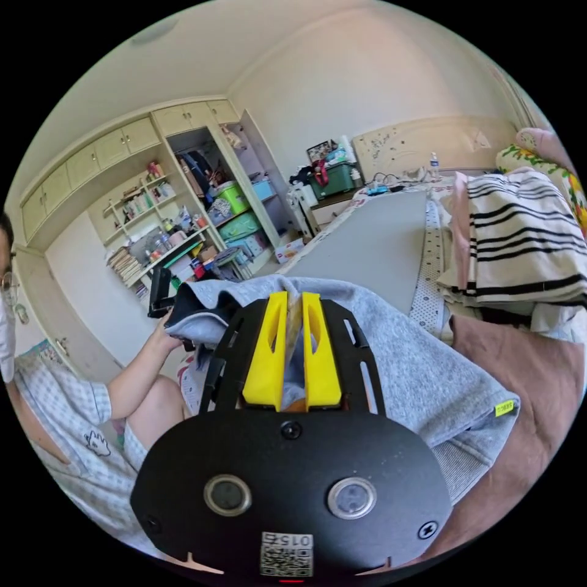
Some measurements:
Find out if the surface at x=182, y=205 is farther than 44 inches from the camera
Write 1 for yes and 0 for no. 1
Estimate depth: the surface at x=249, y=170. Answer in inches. Close to 118.6 inches.
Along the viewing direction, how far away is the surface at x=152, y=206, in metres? 2.102 metres or so.
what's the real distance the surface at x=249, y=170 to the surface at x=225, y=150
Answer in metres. Estimated: 0.921 metres.
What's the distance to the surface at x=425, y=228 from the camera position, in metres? The surface at x=425, y=228 sits about 0.612 metres away.
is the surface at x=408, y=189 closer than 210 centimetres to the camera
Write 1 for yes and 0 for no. 1
